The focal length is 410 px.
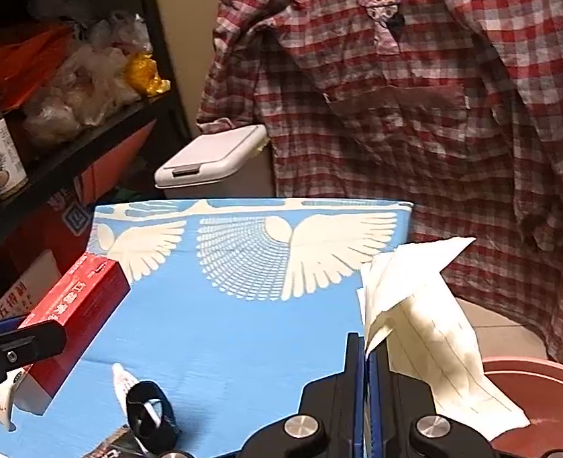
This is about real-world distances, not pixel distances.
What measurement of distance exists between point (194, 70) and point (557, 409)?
0.939m

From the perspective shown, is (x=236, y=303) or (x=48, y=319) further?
(x=236, y=303)

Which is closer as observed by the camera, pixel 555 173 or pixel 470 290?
pixel 555 173

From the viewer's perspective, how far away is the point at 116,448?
0.300m

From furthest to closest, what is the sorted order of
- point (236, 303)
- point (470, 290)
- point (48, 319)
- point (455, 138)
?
point (470, 290) → point (455, 138) → point (236, 303) → point (48, 319)

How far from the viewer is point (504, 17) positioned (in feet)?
1.295

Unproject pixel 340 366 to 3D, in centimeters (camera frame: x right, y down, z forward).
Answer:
(4.6, 11.3, 32.4)

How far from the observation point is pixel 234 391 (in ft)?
1.092

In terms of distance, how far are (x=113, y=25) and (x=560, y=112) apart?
38.09 inches

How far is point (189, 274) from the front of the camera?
0.514m

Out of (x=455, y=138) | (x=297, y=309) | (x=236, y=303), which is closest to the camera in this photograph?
(x=297, y=309)

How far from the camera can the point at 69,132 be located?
73.7 cm

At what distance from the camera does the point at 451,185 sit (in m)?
0.682

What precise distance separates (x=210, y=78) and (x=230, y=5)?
0.167m

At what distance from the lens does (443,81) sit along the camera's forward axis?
22.70 inches

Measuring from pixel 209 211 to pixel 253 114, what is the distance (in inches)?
15.10

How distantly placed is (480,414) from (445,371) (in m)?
0.021

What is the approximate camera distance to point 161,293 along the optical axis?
494 millimetres

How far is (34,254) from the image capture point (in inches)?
25.90

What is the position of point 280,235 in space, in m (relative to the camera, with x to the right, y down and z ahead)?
(-0.001, 0.008, 0.526)

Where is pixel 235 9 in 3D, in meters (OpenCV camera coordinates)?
(-0.112, -0.446, 0.758)

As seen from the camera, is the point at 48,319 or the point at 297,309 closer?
the point at 48,319

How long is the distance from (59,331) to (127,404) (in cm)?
15.3
